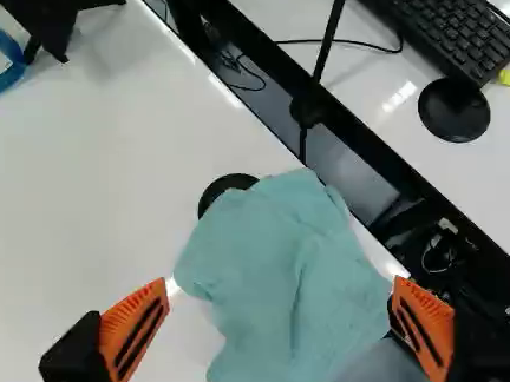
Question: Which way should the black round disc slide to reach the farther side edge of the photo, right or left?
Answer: left

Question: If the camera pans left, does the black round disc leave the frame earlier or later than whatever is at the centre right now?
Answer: earlier

